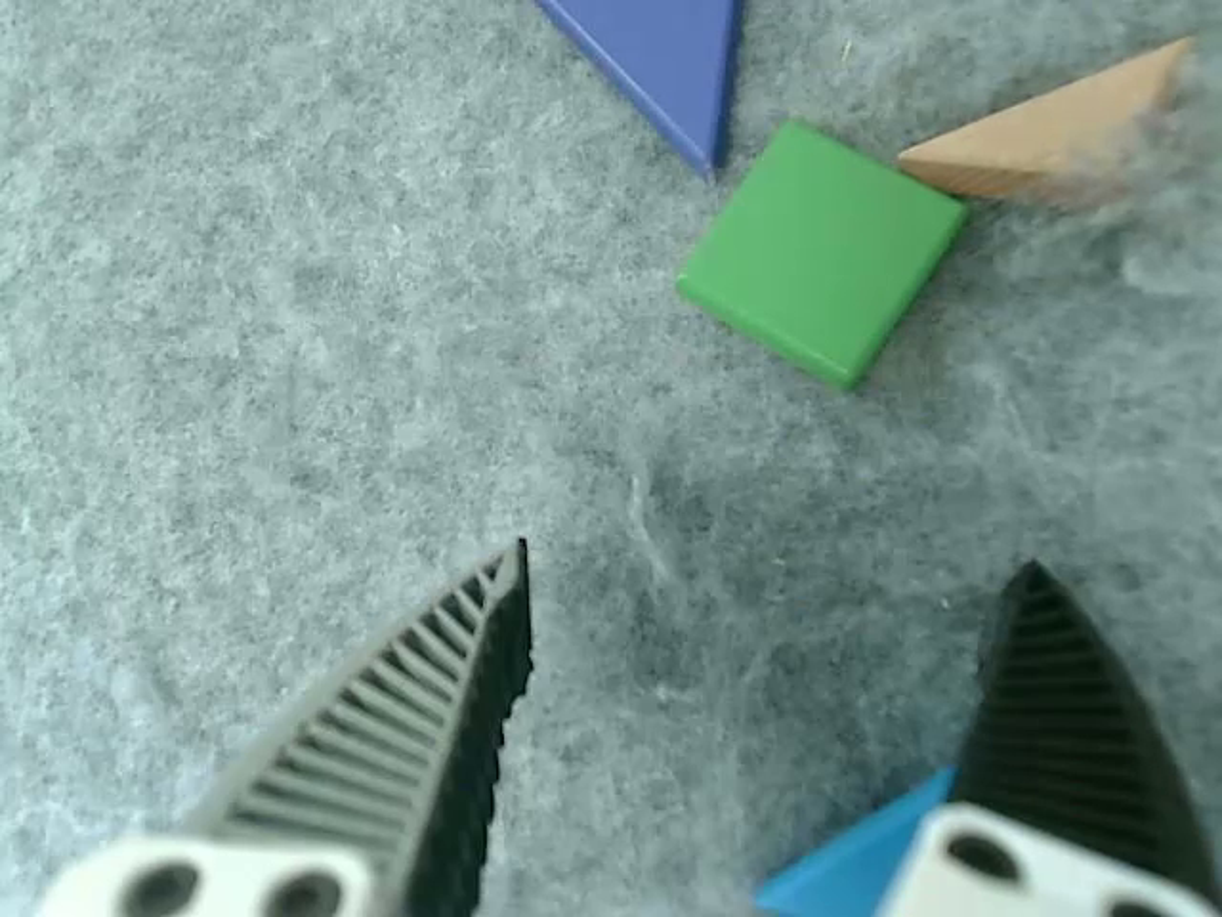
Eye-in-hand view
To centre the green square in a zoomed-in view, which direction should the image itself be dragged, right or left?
left

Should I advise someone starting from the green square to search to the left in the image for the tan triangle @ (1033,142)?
no

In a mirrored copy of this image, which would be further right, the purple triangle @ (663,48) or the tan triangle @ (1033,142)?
the purple triangle

